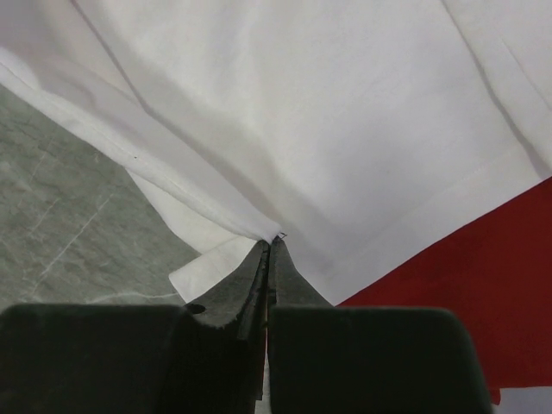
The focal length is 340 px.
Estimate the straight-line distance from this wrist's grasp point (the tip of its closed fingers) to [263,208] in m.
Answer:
0.042

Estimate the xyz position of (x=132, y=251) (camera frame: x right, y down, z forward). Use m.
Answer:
(-0.101, 0.031, 0.226)

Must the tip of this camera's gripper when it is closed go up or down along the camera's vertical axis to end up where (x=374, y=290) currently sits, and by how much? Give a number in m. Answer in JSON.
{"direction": "down", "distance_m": 0.033}

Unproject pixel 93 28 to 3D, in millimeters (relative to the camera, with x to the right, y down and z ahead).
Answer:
(-95, -89, 169)

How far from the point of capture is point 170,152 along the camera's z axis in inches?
6.16

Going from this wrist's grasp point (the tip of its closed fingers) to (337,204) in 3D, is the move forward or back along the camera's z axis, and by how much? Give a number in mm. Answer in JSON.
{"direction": "forward", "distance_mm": 30}

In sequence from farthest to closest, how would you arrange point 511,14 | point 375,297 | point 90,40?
point 375,297 → point 90,40 → point 511,14

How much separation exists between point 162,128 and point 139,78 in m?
0.037

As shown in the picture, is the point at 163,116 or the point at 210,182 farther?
the point at 163,116

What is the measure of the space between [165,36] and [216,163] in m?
0.068

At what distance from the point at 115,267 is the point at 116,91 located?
0.404 feet

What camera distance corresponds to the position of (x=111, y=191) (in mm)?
208

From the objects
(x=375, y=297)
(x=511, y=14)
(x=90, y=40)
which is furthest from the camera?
(x=375, y=297)

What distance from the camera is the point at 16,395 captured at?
0.095 feet

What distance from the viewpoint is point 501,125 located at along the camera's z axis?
0.542ft

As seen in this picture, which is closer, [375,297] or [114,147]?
[114,147]

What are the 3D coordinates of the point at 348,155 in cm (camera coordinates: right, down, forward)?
(3.3, -2.5, 17.2)

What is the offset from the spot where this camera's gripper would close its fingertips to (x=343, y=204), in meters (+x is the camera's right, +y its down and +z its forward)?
(0.037, -0.019, 0.030)

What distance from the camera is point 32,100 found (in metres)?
0.158

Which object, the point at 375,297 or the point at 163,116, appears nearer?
the point at 163,116

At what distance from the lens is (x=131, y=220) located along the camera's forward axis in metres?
0.216

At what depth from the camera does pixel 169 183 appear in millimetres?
156

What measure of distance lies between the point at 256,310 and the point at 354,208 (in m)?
0.116

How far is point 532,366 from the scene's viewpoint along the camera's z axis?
225 mm

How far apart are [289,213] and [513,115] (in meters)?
0.119

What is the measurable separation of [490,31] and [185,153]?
149 millimetres

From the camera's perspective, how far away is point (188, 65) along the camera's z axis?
0.562 feet
